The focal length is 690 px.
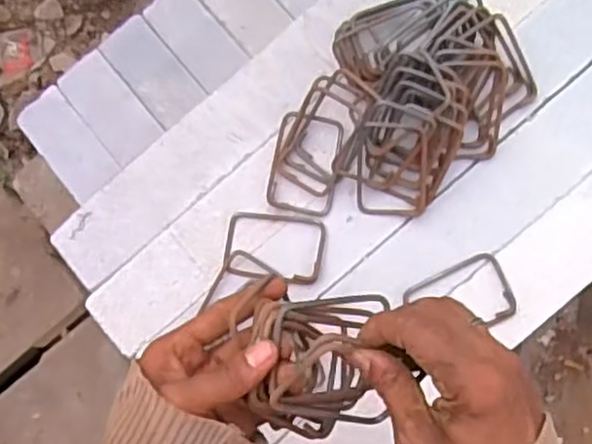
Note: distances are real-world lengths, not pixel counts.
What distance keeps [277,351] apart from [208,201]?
0.988ft

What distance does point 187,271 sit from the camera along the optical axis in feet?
2.19

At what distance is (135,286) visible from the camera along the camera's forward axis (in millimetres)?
670

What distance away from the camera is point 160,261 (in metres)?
0.67

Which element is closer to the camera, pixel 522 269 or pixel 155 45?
pixel 522 269

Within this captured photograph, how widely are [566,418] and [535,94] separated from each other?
30.49 inches

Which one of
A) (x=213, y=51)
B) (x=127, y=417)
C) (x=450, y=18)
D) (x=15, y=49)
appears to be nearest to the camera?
(x=127, y=417)

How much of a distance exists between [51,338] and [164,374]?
4.026 ft

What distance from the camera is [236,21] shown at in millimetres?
891

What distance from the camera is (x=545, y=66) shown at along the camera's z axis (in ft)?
2.14

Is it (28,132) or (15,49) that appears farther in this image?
(15,49)

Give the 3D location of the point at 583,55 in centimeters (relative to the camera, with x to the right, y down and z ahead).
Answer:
(26.8, -15.5, 65.0)

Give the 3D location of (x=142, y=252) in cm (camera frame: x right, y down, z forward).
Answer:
(-15.0, 3.0, 67.5)

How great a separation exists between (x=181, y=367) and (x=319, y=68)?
1.177ft

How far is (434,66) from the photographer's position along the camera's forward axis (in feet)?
1.96

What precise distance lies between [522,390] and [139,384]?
20.0 centimetres

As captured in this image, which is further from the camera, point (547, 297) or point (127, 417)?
point (547, 297)

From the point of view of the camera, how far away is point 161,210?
68.1cm

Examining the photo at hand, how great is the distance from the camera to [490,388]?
0.34 m

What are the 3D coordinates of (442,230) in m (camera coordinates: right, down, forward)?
(0.136, 0.008, 0.647)

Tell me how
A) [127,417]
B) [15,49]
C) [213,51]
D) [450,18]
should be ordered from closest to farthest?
[127,417], [450,18], [213,51], [15,49]

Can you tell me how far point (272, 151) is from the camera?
67.0cm

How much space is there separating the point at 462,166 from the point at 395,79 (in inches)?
4.26
